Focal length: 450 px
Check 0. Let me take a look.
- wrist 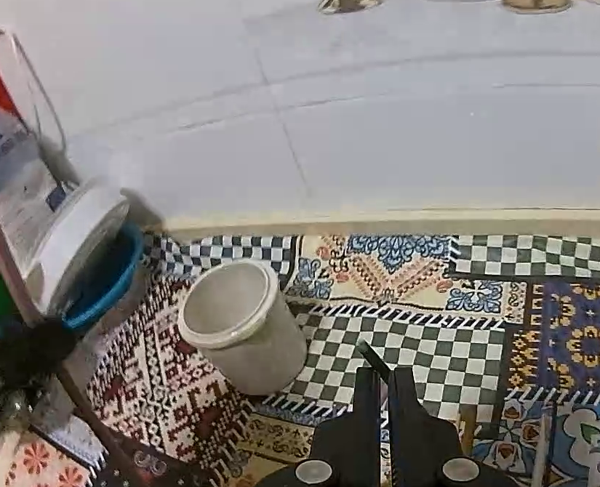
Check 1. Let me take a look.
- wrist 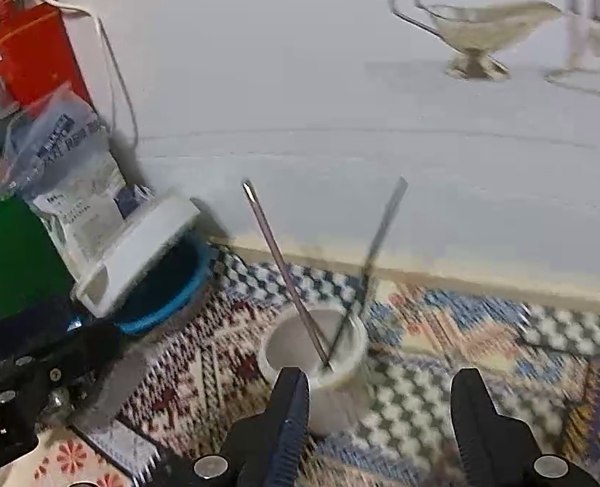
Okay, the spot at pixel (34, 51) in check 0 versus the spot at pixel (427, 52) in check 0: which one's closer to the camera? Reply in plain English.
The spot at pixel (427, 52) in check 0 is the nearer one.
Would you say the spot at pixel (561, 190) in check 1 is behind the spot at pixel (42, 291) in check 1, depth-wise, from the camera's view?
no
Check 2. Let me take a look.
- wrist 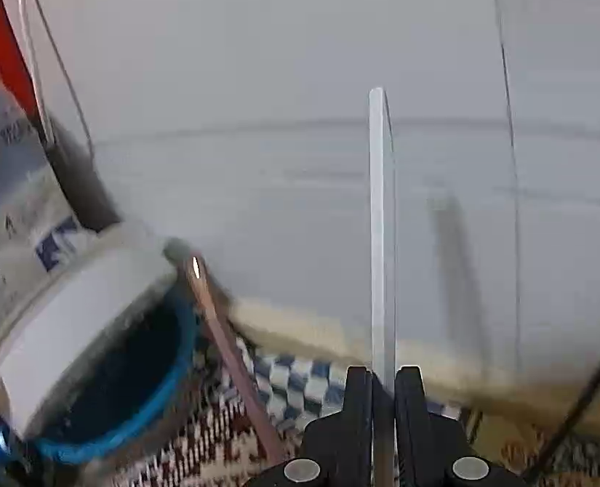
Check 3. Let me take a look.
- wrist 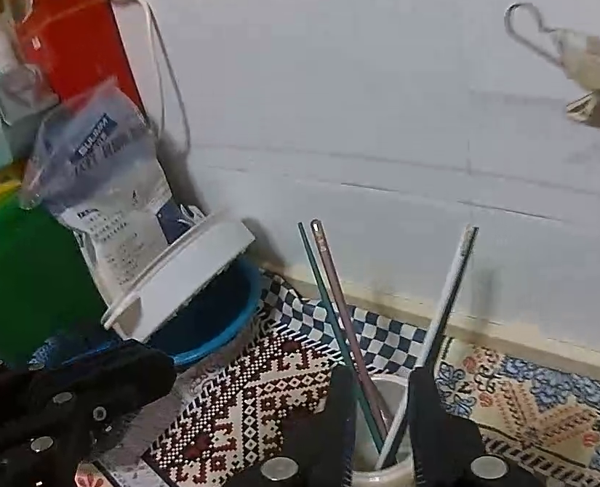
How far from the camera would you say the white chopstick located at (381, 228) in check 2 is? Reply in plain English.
Approximately 0.128 m.
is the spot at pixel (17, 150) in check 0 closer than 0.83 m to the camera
yes
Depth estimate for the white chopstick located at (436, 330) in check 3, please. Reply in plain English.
It's 0.289 m away.
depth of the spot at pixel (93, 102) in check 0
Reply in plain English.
Somewhere near 0.500 m.
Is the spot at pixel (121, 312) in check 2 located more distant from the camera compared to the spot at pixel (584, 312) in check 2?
yes
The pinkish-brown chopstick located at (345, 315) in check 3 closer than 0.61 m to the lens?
yes
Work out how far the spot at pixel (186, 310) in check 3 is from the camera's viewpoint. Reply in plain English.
Depth: 0.522 m.
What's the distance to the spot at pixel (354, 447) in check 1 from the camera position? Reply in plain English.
Maybe 0.371 m.
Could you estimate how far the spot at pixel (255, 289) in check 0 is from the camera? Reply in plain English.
Around 0.385 m.
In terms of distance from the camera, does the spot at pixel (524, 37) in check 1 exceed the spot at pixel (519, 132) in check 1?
no
